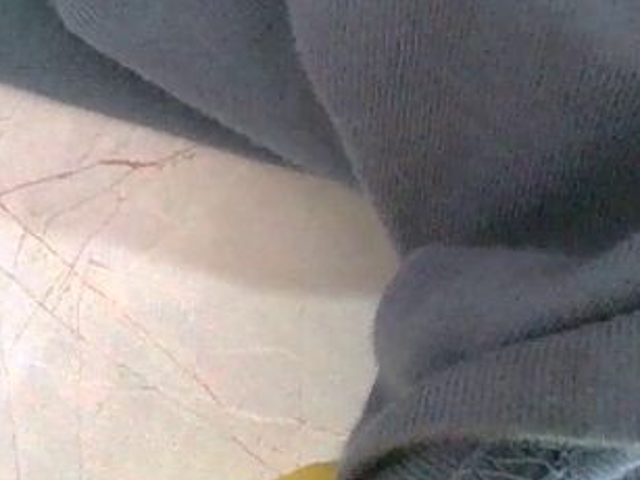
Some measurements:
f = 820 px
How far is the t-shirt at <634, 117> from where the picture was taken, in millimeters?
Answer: 86
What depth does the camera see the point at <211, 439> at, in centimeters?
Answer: 11.7
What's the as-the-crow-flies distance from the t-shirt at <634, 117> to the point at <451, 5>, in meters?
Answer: 0.023
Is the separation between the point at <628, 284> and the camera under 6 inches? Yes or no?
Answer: Yes
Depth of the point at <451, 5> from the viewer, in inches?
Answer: 3.3
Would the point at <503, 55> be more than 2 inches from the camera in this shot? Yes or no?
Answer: Yes
